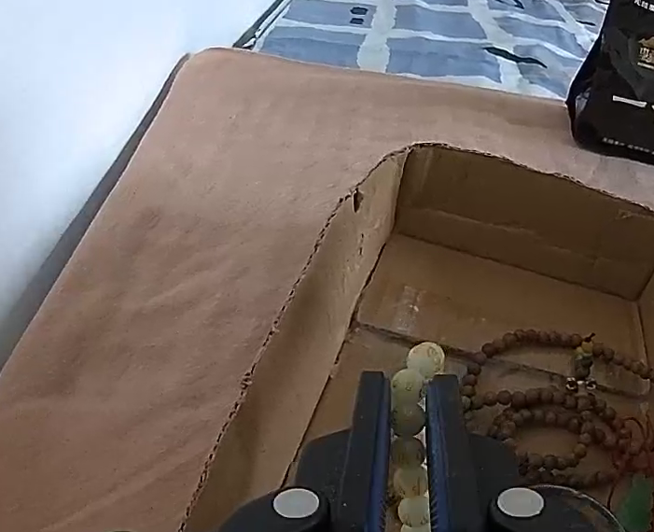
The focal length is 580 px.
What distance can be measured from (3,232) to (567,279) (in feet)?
1.040

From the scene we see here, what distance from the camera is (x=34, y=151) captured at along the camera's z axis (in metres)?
0.291

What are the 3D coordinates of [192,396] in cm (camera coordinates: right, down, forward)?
(-6.1, 5.8, 25.1)

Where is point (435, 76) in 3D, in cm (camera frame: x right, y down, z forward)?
(10.8, -19.4, 55.7)

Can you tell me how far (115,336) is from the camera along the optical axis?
0.272 metres

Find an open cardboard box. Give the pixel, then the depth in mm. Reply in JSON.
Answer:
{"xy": [309, 273], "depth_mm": 224}

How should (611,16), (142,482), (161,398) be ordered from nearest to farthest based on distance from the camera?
1. (142,482)
2. (161,398)
3. (611,16)

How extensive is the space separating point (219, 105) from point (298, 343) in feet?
0.927

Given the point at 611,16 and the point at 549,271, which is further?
the point at 611,16

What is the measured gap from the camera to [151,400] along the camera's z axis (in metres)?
0.247

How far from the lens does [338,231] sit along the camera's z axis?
0.824 ft

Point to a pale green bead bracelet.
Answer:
(413, 478)

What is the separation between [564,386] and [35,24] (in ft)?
1.084

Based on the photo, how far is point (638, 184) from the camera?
41.3 cm

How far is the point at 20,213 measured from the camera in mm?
288

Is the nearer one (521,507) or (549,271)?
(521,507)

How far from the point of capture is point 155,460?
8.80 inches

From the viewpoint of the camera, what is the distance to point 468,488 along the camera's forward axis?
84 mm

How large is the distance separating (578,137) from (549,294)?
0.217m
